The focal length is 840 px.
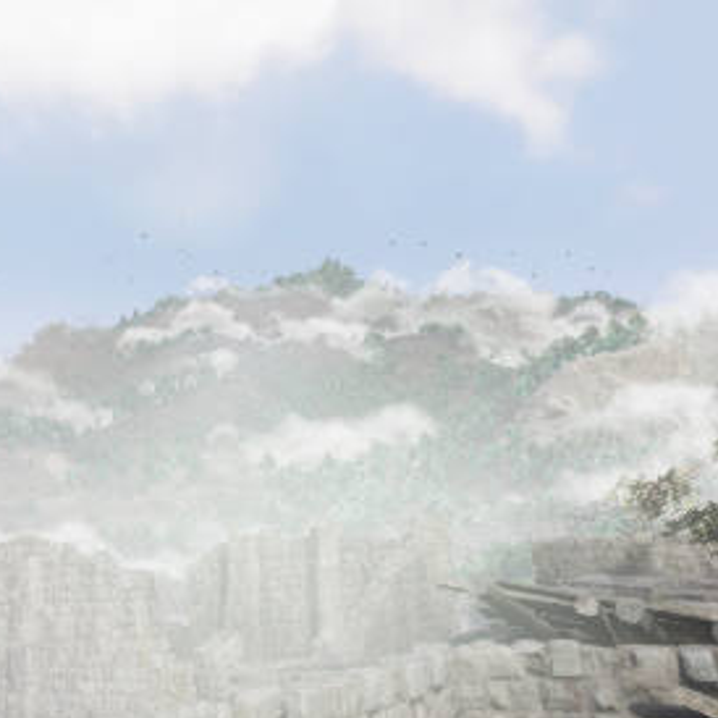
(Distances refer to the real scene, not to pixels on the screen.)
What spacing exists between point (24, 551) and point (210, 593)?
10190 mm

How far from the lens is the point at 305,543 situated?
133ft

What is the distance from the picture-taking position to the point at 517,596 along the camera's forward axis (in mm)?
14593

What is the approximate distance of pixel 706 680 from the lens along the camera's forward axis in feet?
39.7

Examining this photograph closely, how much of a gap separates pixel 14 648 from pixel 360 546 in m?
15.5

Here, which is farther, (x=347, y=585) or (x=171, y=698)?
(x=347, y=585)

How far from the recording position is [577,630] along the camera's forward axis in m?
16.8

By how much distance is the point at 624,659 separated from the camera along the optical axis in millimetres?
12541

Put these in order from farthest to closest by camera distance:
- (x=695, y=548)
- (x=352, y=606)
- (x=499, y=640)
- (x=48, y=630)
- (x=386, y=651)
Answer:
(x=352, y=606), (x=48, y=630), (x=386, y=651), (x=695, y=548), (x=499, y=640)

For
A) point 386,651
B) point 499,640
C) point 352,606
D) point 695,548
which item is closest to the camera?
point 499,640

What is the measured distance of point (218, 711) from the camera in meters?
29.9

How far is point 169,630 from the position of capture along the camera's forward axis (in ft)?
139

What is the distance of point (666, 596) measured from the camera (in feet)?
61.8

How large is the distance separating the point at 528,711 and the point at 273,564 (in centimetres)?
2937

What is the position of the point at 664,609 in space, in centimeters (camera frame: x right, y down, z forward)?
(408, 354, 1317)

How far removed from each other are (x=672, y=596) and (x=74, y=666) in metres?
24.0

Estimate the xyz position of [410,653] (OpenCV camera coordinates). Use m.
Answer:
(0.55, 4.24, 12.73)

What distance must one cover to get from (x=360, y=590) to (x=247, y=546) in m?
5.92

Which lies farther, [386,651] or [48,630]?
[48,630]

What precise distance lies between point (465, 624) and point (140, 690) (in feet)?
112

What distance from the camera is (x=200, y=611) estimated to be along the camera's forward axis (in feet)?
138

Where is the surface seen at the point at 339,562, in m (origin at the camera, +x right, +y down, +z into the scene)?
(-1.38, 9.39, 39.63)

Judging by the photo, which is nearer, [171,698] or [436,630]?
[171,698]
